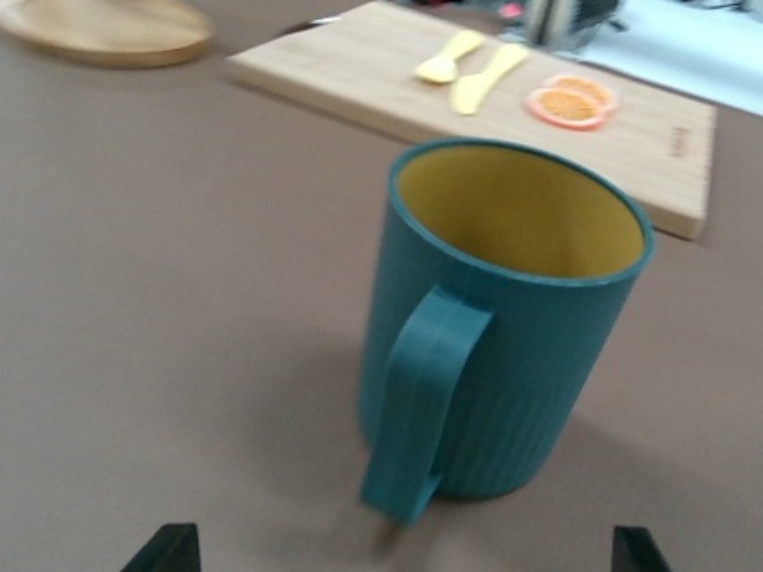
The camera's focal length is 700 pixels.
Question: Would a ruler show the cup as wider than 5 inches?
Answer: no

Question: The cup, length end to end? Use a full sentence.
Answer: Tip to tip, the cup measures about 4.7 inches.

